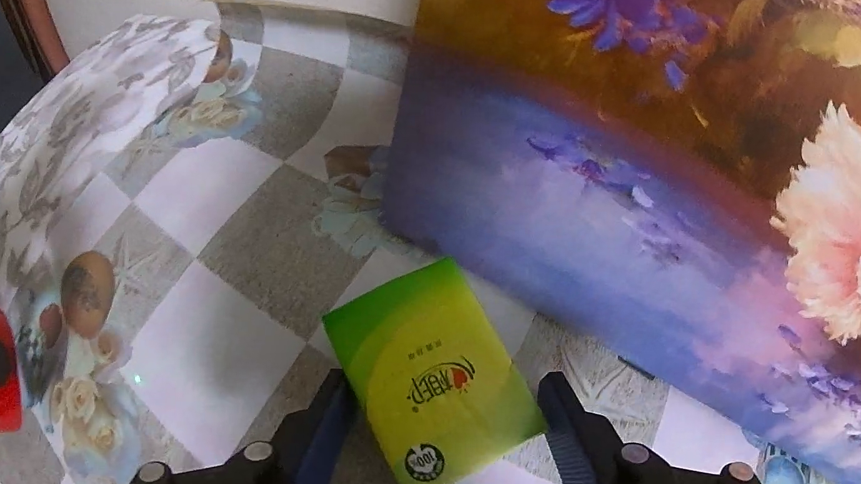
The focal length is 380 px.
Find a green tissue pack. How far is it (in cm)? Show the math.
Pixel: (440, 389)
Edge pixels: (365, 411), (500, 342)
Size in the image = sqrt((500 - 365)^2 + (411 - 342)^2) = 152 px
Physical size ≈ 4.4 cm
Distance from the camera = focal length * physical size / size in the image = 380 * 4.4 / 152 = 11.0 cm
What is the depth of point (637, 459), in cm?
7.0
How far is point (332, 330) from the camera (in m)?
0.11
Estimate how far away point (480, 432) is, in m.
0.10
